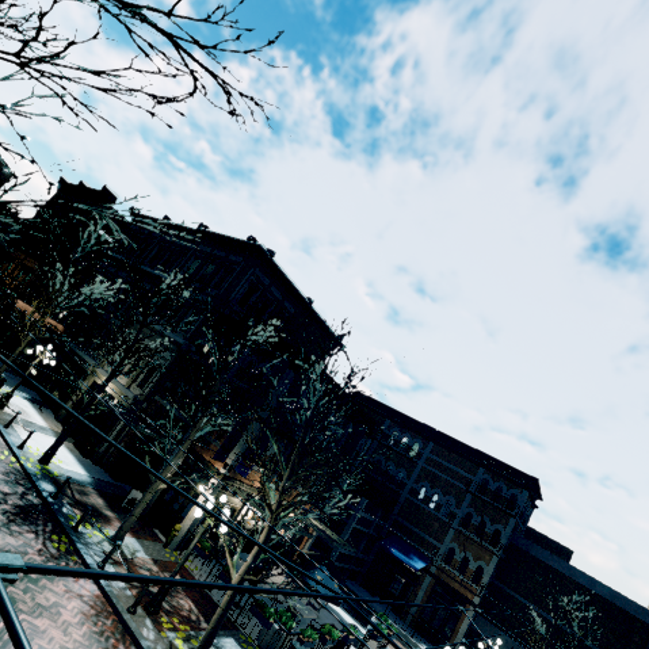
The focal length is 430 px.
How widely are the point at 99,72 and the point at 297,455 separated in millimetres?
10015

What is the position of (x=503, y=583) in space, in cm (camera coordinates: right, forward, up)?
(1178, 2775, -1703)

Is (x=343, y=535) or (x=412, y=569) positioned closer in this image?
(x=343, y=535)

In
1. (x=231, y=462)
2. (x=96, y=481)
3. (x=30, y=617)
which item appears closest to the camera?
(x=30, y=617)

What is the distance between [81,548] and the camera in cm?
1375

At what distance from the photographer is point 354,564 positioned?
94.7 ft

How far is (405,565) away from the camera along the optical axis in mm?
28780

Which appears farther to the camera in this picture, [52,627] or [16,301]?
[16,301]

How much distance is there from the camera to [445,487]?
98.8 feet

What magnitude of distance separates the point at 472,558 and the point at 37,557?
24460 millimetres

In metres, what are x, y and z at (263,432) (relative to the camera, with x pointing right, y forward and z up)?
(-2.59, 18.88, -4.77)

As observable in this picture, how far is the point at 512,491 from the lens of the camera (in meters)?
28.1

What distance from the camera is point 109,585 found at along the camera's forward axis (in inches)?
498

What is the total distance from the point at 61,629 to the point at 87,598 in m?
1.71

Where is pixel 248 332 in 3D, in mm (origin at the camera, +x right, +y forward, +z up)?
(-2980, 17442, -381)

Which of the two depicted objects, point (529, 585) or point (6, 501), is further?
point (529, 585)

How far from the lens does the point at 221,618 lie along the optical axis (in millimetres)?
11955

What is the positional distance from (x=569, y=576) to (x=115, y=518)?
26352mm

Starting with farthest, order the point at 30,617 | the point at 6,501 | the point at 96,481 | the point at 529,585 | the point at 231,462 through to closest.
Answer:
the point at 529,585 > the point at 96,481 > the point at 231,462 > the point at 6,501 > the point at 30,617

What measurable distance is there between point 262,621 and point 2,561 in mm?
16048

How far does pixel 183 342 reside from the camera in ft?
77.3

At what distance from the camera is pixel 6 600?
1141mm

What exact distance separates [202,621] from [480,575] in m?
19.7
